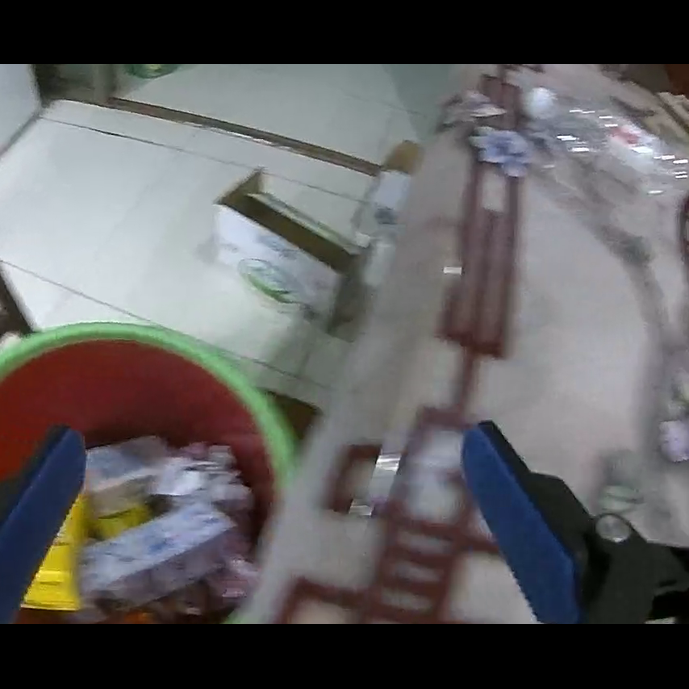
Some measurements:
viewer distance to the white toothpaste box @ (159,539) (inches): 13.3
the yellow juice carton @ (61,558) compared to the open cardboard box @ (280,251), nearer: yellow juice carton
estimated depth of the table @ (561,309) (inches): 12.1
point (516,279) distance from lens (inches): 12.3
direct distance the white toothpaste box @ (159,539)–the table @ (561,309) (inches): 12.9
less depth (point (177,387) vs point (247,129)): point (177,387)
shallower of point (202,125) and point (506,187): point (506,187)
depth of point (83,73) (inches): 54.3
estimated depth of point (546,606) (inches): 3.0
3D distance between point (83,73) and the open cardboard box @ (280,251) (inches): 44.0
